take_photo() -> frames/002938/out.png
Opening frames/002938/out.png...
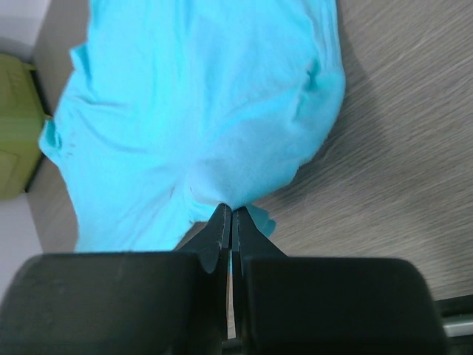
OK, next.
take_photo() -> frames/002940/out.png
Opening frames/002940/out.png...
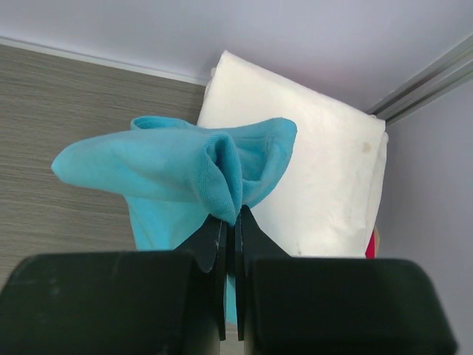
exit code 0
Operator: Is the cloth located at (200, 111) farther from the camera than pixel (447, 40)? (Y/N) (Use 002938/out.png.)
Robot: Y
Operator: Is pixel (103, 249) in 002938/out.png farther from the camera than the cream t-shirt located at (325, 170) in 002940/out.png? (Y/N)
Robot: Y
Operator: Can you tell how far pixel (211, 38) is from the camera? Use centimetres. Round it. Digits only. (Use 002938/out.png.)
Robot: 32
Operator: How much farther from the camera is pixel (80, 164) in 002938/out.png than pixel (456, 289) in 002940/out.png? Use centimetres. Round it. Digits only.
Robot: 25
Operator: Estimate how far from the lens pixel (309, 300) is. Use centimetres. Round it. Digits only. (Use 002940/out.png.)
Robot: 3
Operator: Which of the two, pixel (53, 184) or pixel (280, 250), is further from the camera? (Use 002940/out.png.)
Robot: pixel (53, 184)
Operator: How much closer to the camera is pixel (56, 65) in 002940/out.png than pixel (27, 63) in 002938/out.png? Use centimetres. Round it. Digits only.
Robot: 30
